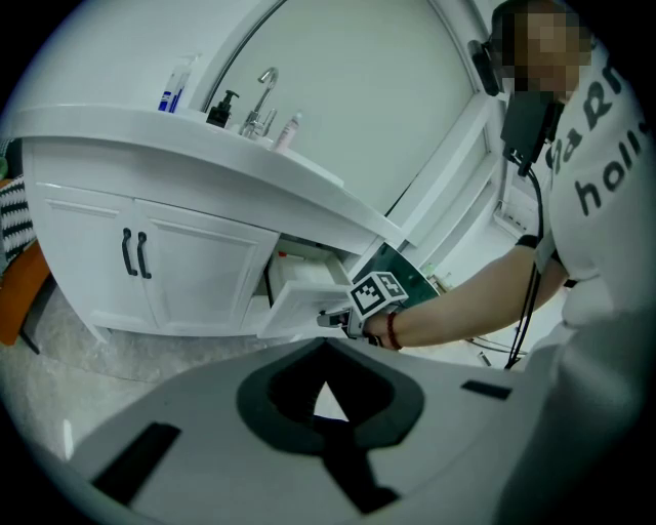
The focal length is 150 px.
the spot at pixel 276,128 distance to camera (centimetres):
63
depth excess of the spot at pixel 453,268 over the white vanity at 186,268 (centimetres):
215
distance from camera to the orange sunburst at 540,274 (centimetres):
Can't see any orange sunburst.
